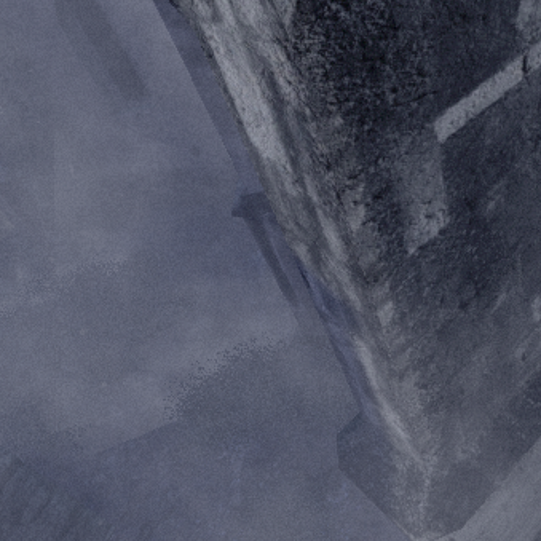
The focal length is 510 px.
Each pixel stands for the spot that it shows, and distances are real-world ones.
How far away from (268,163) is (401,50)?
55 cm

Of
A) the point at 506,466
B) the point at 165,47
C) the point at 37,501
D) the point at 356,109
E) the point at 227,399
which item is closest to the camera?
the point at 356,109

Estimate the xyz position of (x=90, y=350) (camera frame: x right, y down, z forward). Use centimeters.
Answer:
(-267, 120, 801)

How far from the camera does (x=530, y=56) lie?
1539mm

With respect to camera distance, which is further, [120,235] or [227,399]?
[120,235]

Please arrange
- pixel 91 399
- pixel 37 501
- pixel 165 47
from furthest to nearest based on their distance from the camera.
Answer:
pixel 165 47 → pixel 91 399 → pixel 37 501

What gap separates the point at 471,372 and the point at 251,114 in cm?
149

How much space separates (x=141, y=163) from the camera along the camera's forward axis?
10.3 m

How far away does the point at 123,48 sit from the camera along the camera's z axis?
346 inches

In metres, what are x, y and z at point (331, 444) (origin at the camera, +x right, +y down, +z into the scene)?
(0.69, 1.93, 5.62)

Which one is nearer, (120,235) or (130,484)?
(130,484)

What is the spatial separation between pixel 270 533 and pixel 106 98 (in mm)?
7812

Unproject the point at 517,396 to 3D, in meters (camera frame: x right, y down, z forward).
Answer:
(1.31, 0.67, 2.58)

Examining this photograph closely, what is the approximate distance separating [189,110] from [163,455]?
5.63 m

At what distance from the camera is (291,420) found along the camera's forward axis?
5716mm

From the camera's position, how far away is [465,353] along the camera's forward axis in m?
2.10

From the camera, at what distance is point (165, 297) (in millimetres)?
8278

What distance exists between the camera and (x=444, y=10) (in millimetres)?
1287

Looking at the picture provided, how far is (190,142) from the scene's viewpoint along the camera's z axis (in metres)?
9.48

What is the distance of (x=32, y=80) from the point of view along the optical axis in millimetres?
9501

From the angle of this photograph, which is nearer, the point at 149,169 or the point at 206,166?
the point at 206,166

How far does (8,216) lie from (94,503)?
337 inches

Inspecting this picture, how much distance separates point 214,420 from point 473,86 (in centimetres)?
539
